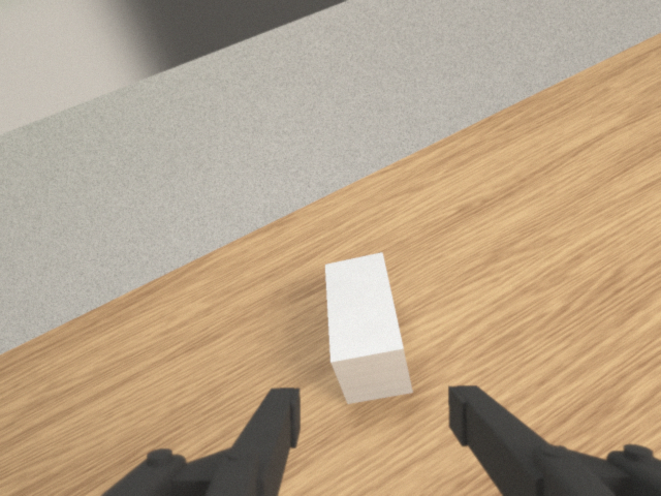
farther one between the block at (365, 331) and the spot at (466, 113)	the spot at (466, 113)
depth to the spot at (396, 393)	0.28 meters
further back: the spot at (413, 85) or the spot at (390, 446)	the spot at (413, 85)
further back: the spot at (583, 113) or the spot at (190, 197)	the spot at (190, 197)
